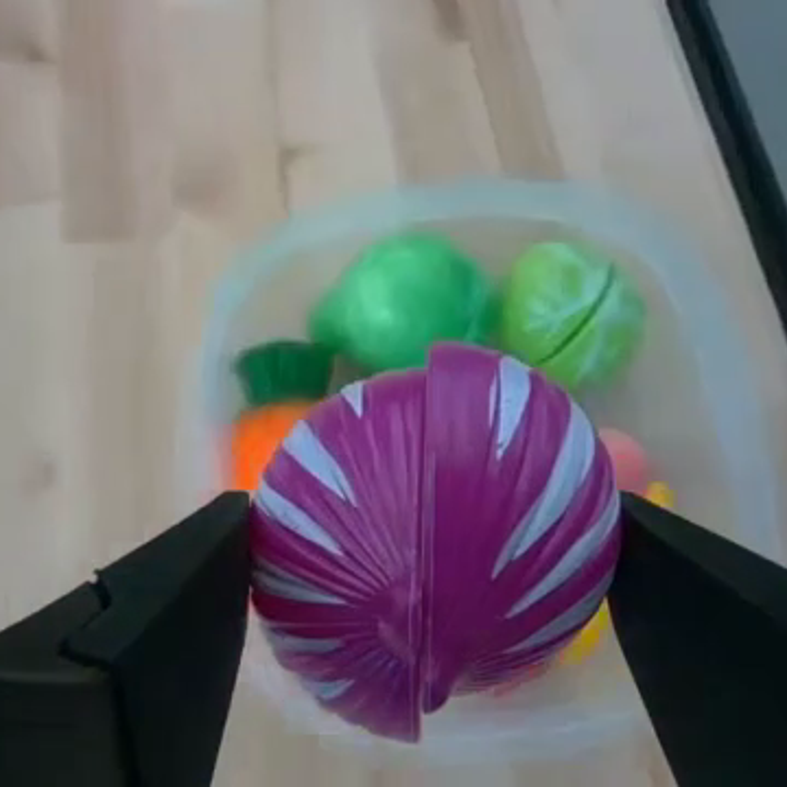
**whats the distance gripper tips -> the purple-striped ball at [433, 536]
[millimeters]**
20 mm.

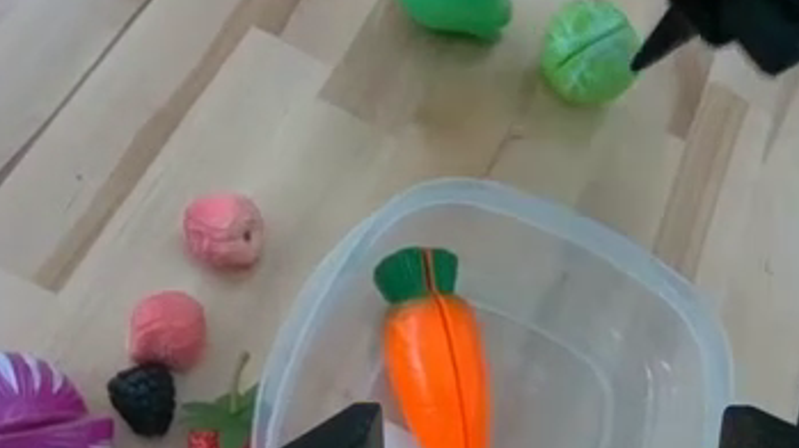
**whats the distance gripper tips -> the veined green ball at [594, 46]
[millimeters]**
295 mm.

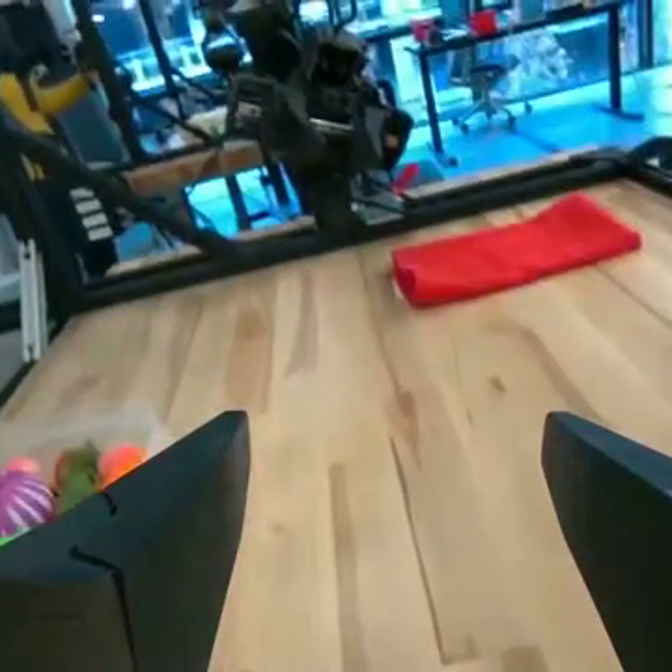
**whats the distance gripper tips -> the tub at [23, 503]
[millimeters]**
333 mm.

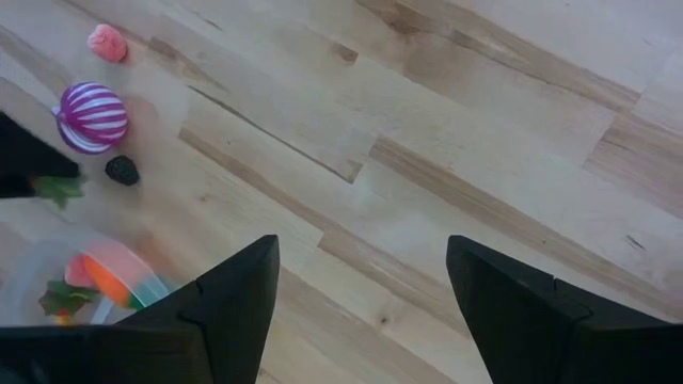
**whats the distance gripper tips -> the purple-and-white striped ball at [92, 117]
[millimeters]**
273 mm.

